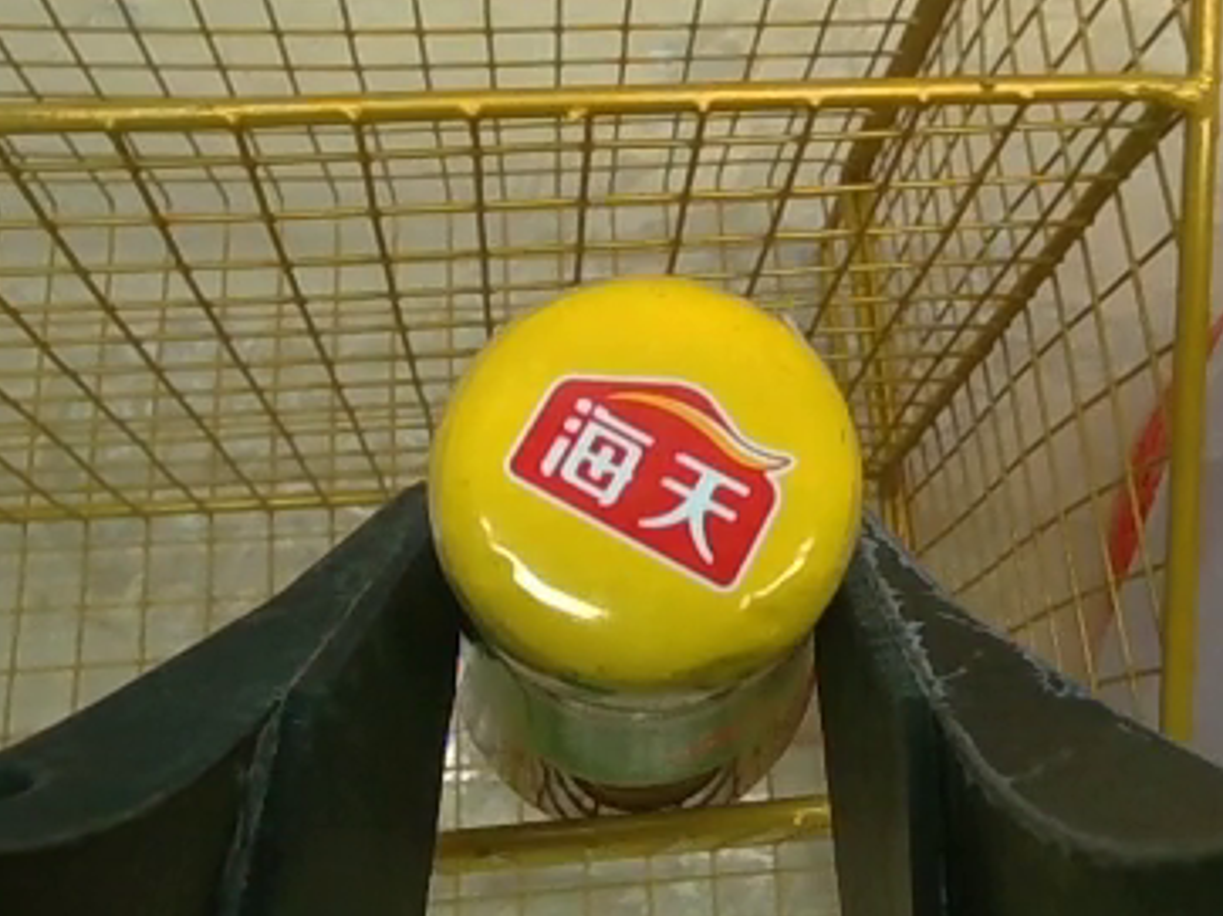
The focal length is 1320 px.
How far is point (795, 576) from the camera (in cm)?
9.9
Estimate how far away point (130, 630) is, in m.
0.31
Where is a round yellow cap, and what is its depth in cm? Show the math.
Position in the image: (643, 454)
Edges: (430, 483), (859, 483)
Size in pixels = 859 − 430 = 429 px
Real size ≈ 3.3 cm
Depth = focal length × real size ÷ size in pixels = 1320 × 3.3 ÷ 429 = 10.2 cm
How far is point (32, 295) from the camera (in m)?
0.34
